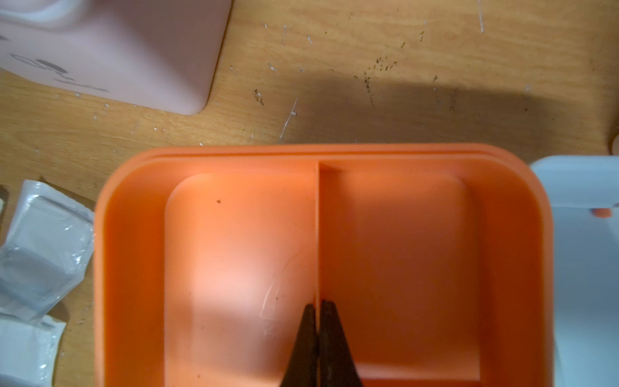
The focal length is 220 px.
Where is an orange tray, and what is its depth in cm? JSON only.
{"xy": [234, 251], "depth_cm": 11.2}
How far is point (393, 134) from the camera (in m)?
0.225
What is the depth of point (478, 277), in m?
0.110
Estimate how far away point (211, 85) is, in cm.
24.0
